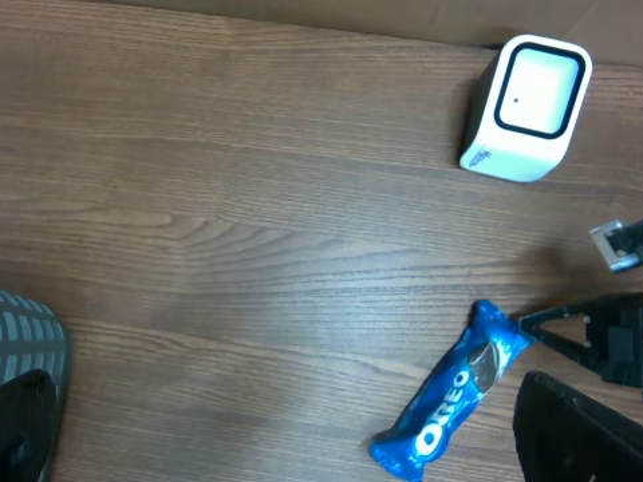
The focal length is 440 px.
**Question:** where's the blue packet located at column 409, row 446 from the tool tip, lateral vertical and depth
A rough figure will do.
**Answer:** 12 centimetres right, then 28 centimetres down, then 21 centimetres forward

